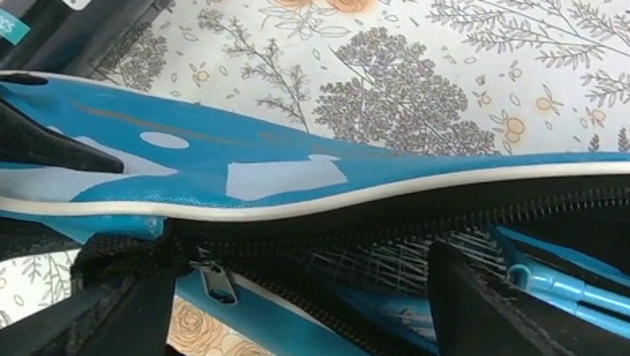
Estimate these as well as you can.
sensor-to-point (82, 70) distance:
14.4 inches.
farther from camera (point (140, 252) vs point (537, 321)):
Point (140, 252).
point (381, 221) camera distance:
4.8 inches.
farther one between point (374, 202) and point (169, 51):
Point (169, 51).
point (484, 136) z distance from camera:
14.3 inches.
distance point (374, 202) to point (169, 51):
12.2 inches.
